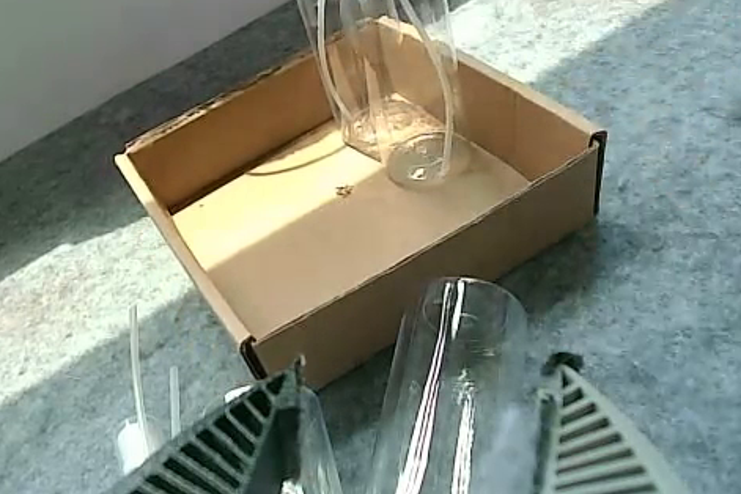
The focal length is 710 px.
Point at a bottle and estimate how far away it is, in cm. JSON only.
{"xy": [394, 5], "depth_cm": 27.2}
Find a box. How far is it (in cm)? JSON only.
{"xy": [307, 252], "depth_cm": 31.2}
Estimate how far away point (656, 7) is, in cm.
36.9
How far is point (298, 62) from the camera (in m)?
0.348
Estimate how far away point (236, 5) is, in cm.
47.0
